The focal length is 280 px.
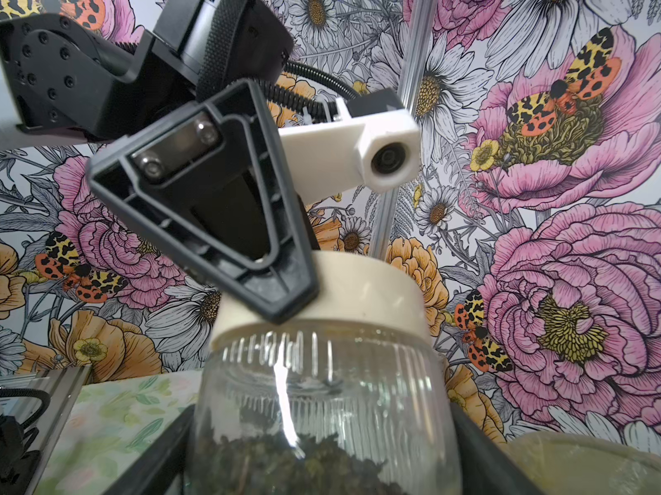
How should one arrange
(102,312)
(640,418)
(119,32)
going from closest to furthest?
1. (640,418)
2. (119,32)
3. (102,312)

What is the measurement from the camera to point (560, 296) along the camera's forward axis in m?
0.462

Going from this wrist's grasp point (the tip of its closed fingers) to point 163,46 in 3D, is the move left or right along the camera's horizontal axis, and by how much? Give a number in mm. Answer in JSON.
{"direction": "left", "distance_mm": 107}

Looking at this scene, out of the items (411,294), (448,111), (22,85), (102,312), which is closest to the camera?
(411,294)

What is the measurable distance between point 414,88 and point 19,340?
3.345ft

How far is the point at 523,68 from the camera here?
0.528 meters

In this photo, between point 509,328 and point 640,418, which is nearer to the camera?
point 640,418

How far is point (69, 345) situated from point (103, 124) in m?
0.607

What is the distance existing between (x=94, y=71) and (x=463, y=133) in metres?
0.645

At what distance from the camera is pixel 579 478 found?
0.240 meters

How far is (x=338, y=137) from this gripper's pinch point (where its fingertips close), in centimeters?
12.2

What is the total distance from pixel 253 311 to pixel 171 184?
0.199 ft

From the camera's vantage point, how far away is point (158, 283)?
0.603 meters

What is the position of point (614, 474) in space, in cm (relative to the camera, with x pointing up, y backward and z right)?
(-18.5, -24.0, 24.8)

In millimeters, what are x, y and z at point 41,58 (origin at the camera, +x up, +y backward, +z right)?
(111, -174, -181)

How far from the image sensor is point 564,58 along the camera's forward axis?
47.7cm

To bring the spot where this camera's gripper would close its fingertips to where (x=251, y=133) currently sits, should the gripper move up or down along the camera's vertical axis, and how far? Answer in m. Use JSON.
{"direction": "up", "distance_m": 0.094}

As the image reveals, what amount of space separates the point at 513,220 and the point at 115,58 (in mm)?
598

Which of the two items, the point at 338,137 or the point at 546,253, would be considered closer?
the point at 338,137

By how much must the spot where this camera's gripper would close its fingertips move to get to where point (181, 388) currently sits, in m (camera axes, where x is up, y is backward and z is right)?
(-0.222, -0.470, -0.311)

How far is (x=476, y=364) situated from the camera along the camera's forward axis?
58.2cm

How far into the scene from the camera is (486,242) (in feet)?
1.879

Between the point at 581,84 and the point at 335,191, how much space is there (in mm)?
529

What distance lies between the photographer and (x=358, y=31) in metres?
0.670

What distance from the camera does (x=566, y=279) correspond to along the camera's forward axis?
457 millimetres

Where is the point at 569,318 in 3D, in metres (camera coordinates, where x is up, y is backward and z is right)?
(-0.107, -0.451, 0.384)

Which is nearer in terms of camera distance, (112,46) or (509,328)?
(112,46)
